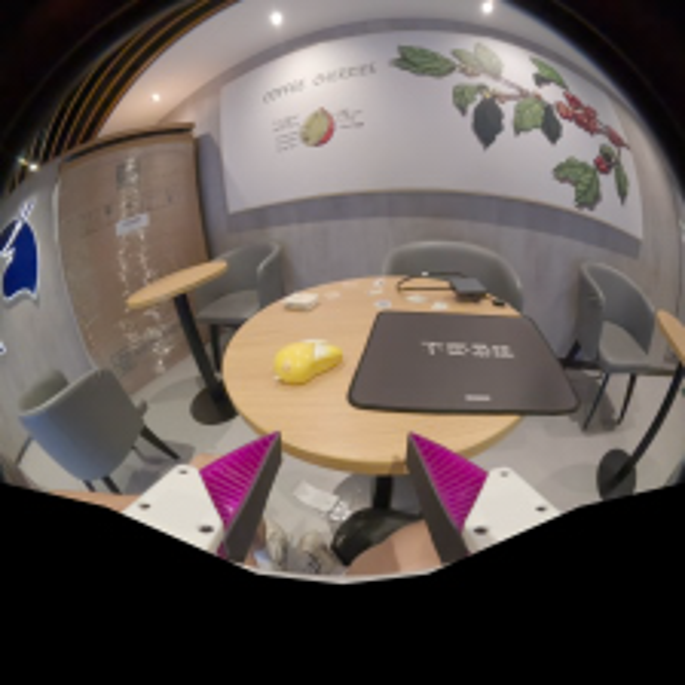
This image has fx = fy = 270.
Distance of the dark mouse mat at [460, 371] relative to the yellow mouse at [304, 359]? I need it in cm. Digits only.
19.6
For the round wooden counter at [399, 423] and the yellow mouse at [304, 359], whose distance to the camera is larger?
yellow mouse
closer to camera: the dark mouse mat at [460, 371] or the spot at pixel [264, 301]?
dark mouse mat at [460, 371]
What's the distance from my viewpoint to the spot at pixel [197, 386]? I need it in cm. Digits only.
167.0
